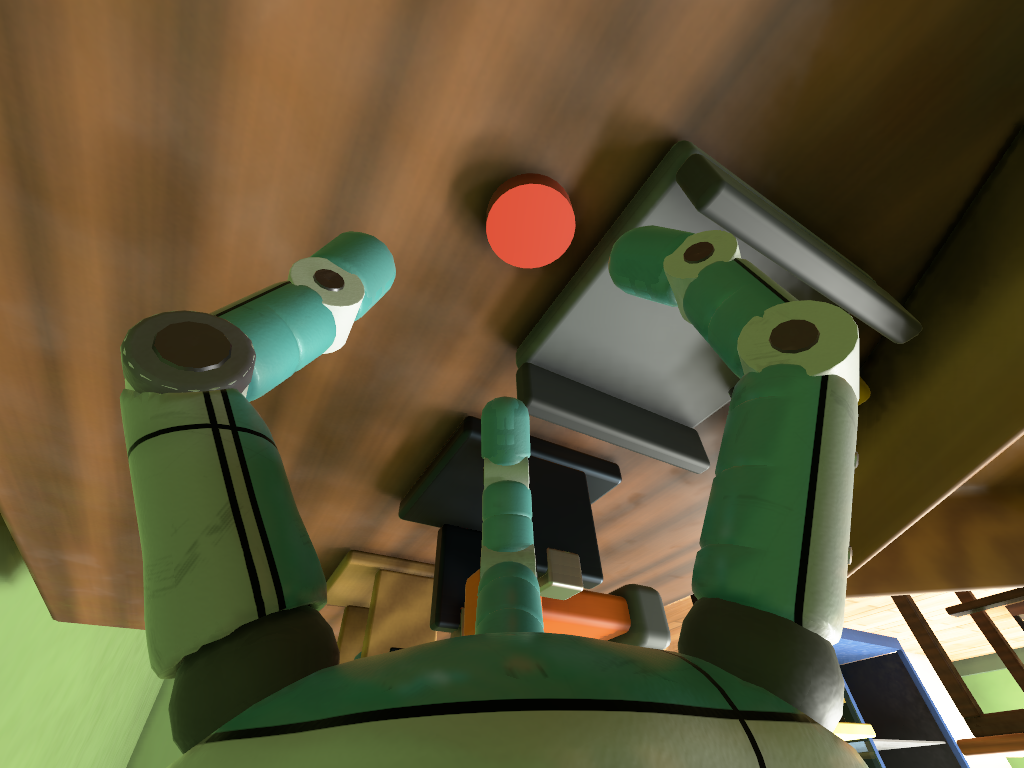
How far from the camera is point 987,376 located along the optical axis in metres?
0.162

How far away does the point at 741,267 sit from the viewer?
0.078 metres

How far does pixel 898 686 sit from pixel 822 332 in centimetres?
548.9

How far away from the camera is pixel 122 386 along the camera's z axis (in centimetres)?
22.2

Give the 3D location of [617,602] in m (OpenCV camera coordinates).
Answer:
(0.063, 0.131, 0.266)

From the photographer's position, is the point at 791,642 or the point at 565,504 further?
the point at 565,504

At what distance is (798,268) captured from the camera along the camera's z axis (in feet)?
0.457

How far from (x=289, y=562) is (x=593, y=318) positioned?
15.2cm

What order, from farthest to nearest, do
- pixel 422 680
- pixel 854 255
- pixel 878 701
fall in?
pixel 878 701, pixel 854 255, pixel 422 680

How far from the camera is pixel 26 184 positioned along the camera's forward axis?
0.151 metres

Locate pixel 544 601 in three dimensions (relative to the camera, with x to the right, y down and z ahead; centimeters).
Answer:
(1.8, 11.9, 24.1)

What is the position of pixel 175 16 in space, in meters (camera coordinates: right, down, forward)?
(-0.092, -0.100, 0.121)

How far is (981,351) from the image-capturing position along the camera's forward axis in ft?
0.537

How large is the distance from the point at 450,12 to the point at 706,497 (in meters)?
0.316

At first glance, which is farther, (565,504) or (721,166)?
(565,504)

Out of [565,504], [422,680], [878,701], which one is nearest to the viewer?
[422,680]

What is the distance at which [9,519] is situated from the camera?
0.313 m

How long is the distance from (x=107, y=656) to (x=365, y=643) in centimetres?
117.4

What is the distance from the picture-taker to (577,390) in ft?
0.664

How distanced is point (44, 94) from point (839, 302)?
25.9 centimetres

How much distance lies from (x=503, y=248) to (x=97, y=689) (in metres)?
1.536

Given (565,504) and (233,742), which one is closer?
(233,742)

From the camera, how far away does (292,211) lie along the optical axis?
0.160 m
